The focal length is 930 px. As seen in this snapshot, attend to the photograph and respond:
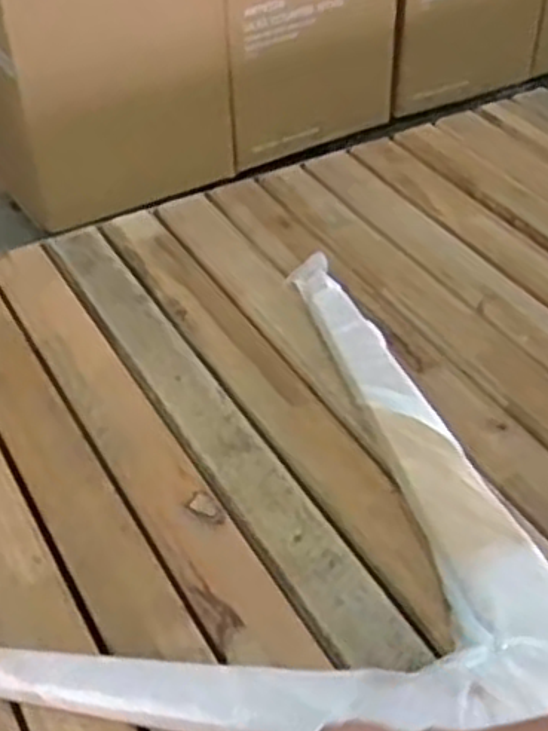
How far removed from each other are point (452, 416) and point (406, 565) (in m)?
0.244

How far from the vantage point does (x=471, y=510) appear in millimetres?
1094

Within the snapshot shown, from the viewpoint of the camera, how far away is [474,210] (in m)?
1.593

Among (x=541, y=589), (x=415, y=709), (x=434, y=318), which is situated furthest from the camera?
(x=434, y=318)

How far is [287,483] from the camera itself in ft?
3.733

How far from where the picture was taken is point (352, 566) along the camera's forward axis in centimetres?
108.4

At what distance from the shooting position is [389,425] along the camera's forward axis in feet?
3.821

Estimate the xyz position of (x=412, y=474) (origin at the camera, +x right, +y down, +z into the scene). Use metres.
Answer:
(0.169, 0.134, 1.137)

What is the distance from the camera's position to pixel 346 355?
3.966ft

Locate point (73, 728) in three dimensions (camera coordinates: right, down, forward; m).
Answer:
(-0.199, 0.360, 0.919)

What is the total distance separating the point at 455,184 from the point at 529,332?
1.244 ft

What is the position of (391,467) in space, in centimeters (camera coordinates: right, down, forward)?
(14.5, 12.6, 114.8)

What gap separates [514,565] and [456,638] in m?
0.119

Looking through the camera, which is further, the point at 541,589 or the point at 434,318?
the point at 434,318

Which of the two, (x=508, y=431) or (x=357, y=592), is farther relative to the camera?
(x=508, y=431)

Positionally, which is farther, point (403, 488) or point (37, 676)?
point (403, 488)

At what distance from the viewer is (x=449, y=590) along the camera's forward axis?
1.014 meters

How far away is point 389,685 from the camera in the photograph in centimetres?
90.9

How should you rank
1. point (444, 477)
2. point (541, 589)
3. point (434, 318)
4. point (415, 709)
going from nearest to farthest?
1. point (415, 709)
2. point (541, 589)
3. point (444, 477)
4. point (434, 318)

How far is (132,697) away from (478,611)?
373mm

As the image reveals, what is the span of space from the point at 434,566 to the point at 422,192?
73.7 cm

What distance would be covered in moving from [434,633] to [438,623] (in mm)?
13

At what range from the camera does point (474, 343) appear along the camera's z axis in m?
1.321
